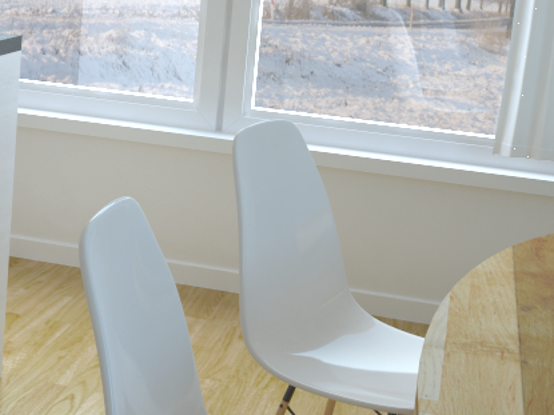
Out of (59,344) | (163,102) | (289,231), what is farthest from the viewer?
(163,102)

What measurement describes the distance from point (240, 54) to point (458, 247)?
0.97 meters

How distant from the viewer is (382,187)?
158 inches

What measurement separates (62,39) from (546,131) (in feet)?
5.57

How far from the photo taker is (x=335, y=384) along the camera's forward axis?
229 centimetres

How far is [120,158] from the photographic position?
416cm

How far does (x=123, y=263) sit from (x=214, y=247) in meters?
2.47

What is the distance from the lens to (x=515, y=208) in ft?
13.0

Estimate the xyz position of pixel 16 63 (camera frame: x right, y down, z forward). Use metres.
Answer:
(-0.68, -0.37, 3.03)

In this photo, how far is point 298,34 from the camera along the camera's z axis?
4.04m

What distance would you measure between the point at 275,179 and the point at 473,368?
85 centimetres

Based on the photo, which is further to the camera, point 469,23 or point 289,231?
point 469,23

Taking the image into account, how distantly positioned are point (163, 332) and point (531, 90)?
7.41 feet

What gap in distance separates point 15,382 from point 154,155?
1139 mm

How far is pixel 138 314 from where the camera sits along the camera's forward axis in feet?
5.71

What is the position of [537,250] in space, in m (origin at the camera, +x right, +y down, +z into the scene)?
(0.49, 0.08, 2.33)

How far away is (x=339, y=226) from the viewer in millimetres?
4072

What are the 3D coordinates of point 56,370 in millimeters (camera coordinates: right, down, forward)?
(-621, 458, 3357)

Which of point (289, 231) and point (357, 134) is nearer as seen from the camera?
point (289, 231)

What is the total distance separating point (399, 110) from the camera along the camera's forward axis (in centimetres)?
404

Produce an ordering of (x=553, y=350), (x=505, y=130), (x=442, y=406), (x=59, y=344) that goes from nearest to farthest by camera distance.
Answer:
(x=442, y=406) → (x=553, y=350) → (x=59, y=344) → (x=505, y=130)

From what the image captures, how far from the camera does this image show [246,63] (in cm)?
407
